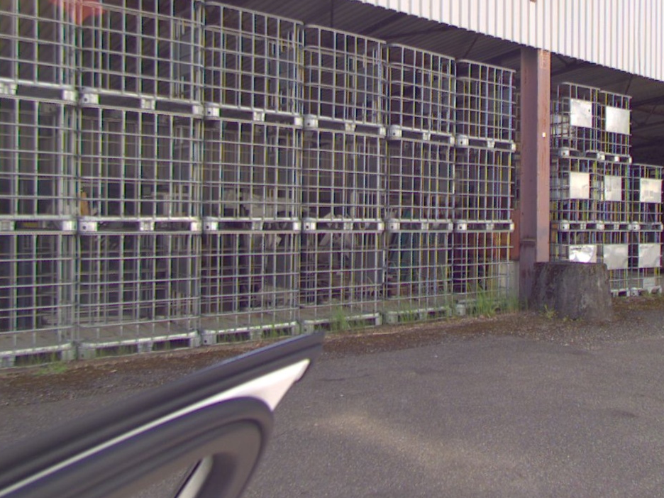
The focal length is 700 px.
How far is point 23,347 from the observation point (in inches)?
263

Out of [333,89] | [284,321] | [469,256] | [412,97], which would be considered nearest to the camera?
[284,321]

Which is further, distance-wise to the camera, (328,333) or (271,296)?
(271,296)

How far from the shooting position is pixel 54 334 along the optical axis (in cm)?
723

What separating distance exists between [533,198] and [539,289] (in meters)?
1.45

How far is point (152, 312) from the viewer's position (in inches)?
324

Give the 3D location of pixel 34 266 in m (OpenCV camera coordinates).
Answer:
(-3.19, 0.17, 7.93)

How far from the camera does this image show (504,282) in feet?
35.1

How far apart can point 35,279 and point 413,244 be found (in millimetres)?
4387

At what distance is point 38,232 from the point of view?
6.47 m

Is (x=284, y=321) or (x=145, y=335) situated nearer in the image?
(x=145, y=335)

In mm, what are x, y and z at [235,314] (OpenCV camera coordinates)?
(-1056, 690, 7948)

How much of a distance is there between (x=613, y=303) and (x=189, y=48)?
6560 millimetres

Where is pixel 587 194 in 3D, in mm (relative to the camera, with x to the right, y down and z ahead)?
(4148, -858, 11078)

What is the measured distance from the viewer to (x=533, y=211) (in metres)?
10.8

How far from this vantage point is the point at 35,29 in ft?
20.8

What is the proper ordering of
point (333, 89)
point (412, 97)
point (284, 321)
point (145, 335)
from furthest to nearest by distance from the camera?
point (412, 97) > point (333, 89) > point (284, 321) > point (145, 335)

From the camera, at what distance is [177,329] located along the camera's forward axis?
7.66 m

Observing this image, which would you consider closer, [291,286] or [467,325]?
[467,325]

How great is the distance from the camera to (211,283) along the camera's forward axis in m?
8.54

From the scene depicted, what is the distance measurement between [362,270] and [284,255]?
1283 millimetres

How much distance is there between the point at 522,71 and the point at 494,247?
9.23 ft

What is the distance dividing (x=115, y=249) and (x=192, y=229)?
1181mm
